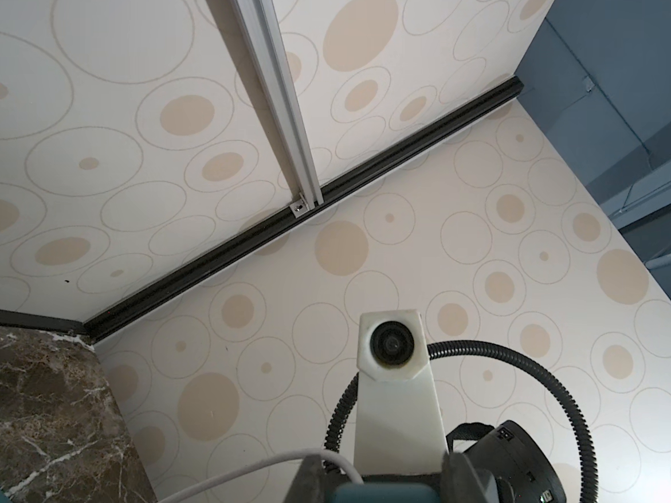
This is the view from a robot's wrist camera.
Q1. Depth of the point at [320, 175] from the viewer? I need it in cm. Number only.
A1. 72.0

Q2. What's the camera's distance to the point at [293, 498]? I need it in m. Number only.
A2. 0.071

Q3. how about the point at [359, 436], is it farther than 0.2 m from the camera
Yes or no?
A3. No

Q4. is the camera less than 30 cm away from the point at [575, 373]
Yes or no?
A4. No

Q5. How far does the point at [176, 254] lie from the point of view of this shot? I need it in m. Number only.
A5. 0.697

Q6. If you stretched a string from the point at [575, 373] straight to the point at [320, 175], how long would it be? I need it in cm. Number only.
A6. 58.7

